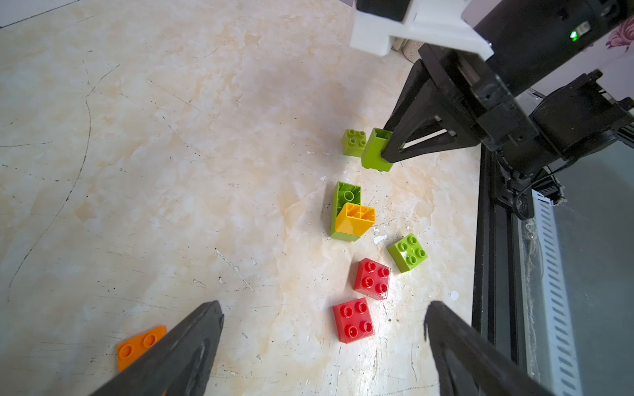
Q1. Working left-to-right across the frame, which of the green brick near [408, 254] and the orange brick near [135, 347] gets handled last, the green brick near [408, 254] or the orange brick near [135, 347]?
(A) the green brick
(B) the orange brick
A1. A

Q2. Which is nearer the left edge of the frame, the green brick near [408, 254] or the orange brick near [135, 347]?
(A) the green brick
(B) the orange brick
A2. B

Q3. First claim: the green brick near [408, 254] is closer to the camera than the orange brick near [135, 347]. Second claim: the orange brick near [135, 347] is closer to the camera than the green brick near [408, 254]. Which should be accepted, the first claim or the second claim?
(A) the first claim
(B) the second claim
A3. B

